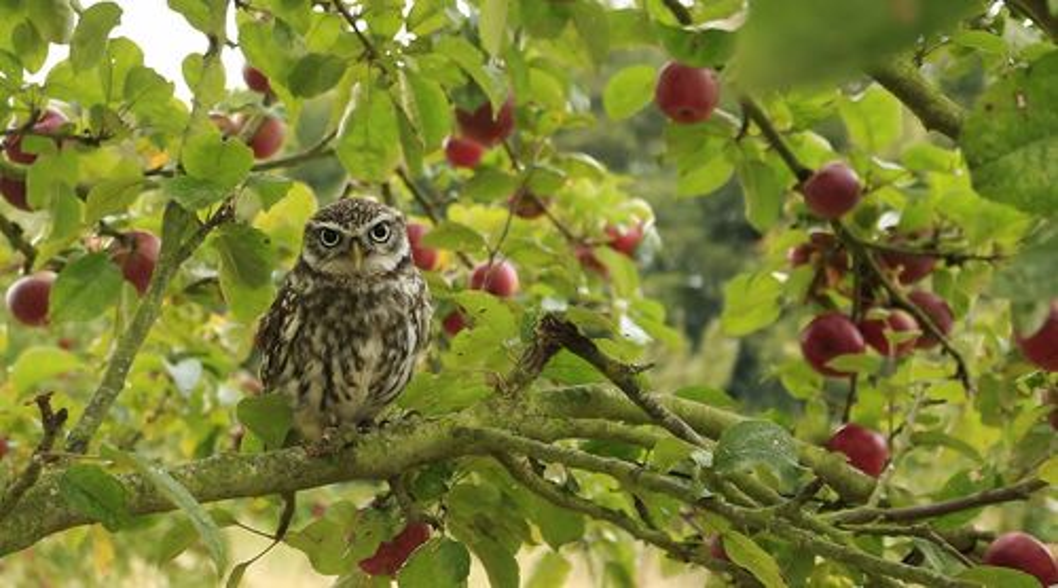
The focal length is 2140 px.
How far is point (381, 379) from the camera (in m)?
2.005
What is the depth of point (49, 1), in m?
1.446
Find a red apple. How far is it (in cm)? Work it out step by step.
Position in the image: (396, 550)
Edges: (367, 574), (428, 525)
Size in the image = √((428 − 367)² + (574 − 525)²) = 78 px
Real size ≈ 6.2 cm
Distance from the camera = focal length × real size ÷ size in the image = 2140 × 6.2 ÷ 78 = 170.1 cm
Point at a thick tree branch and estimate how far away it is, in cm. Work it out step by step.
Position in the image: (616, 377)
Edges: (544, 318), (705, 445)
Size in the image = √((705 − 544)² + (445 − 318)²) = 205 px
Real size ≈ 14.2 cm
Distance from the camera = focal length × real size ÷ size in the image = 2140 × 14.2 ÷ 205 = 148.2 cm
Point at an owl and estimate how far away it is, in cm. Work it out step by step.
Position in the image: (345, 320)
Edges: (314, 441), (375, 204)
Size in the image = √((375 − 314)² + (441 − 204)²) = 245 px
Real size ≈ 23.3 cm
Distance from the camera = focal length × real size ÷ size in the image = 2140 × 23.3 ÷ 245 = 203.5 cm
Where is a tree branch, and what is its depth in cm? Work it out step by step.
Position in the image: (144, 316)
Edges: (73, 451), (225, 204)
Size in the image = √((225 − 73)² + (451 − 204)²) = 290 px
Real size ≈ 21.1 cm
Distance from the camera = focal length × real size ÷ size in the image = 2140 × 21.1 ÷ 290 = 155.7 cm
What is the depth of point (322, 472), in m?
1.573
